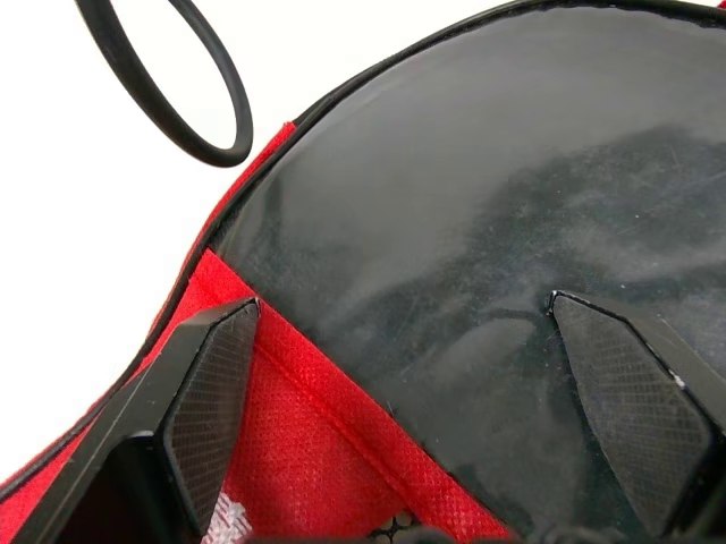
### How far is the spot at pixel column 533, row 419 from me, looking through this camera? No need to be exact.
~9 cm.

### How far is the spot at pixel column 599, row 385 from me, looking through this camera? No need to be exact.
~9 cm.

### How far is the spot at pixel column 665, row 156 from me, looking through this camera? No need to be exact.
~12 cm.

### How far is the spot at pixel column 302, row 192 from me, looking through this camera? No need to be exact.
~13 cm.

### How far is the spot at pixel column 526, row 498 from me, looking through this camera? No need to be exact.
~9 cm.

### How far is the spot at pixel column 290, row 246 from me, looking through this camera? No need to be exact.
~12 cm.

